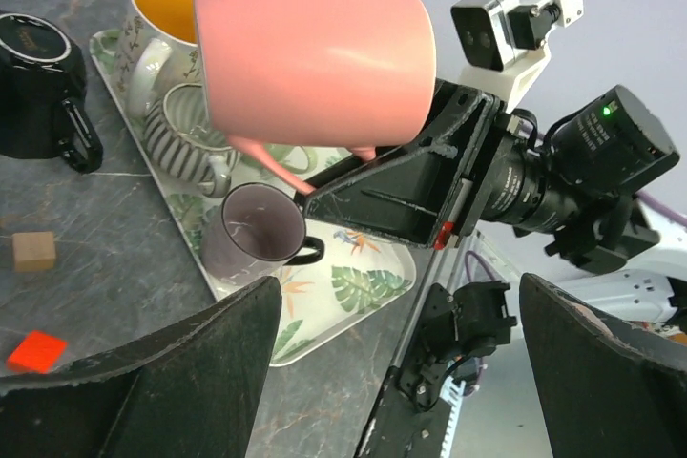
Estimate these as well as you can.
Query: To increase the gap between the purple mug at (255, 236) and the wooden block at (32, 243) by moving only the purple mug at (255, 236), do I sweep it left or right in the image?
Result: Right.
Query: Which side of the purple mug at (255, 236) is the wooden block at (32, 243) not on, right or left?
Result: Right.
